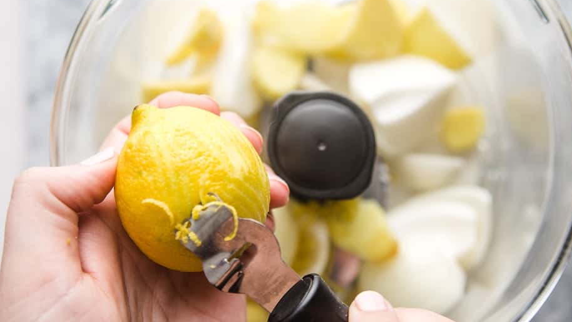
Question: Please estimate how far the black plastic lid near (321, 145) lies from the spot at pixel (383, 244).
Answer: 5.3 centimeters

Question: Work out how far the black plastic lid is from the camera's viewpoint.
Answer: 34.3 centimeters

Question: How far from the camera would you say the spot at pixel (325, 183) is?
Answer: 34.6 centimeters

Question: Give me the range from the camera to the spot at pixel (546, 224).
Answer: 39.6 centimeters

